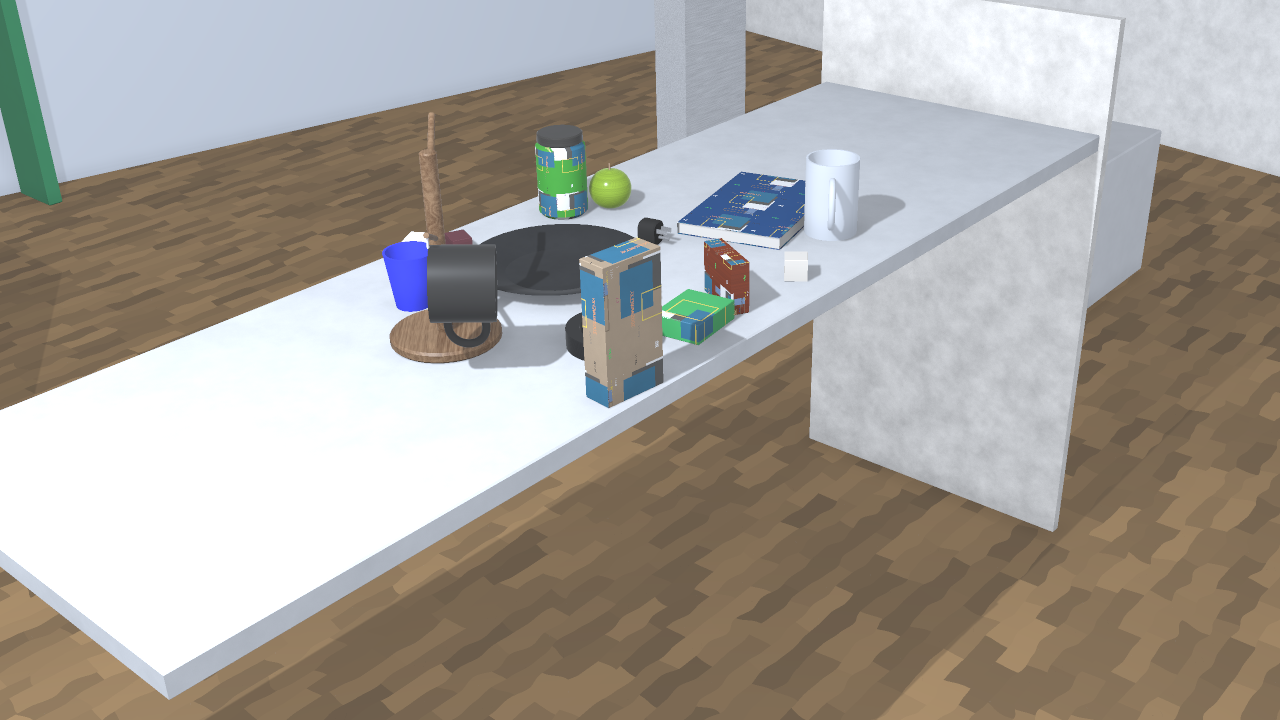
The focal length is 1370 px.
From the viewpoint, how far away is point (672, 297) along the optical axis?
1.813 meters

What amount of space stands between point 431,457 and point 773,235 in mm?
690

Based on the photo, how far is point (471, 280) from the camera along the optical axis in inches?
60.30

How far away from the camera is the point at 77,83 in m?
4.649

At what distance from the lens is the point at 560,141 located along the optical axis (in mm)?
2013

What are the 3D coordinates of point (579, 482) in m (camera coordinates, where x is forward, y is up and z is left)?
(2.931, -0.261, 0.129)

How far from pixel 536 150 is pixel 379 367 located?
0.524 metres

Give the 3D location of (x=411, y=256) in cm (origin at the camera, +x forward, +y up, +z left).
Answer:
(181.4, 13.7, 30.2)

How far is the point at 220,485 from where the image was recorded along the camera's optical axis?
142.9cm

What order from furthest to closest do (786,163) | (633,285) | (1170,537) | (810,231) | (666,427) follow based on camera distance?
1. (666,427)
2. (1170,537)
3. (786,163)
4. (810,231)
5. (633,285)

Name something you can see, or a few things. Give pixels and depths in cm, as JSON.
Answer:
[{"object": "plug", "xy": [652, 230], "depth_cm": 195.3}, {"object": "box", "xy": [726, 274], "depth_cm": 174.5}]

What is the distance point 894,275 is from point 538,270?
1.076 meters

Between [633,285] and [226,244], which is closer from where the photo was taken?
[633,285]

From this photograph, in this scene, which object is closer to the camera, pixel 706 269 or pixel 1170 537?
pixel 706 269

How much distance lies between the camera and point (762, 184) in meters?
2.131

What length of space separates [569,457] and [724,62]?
1998mm

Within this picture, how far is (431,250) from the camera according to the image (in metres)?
1.547

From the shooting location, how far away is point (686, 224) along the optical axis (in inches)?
78.70
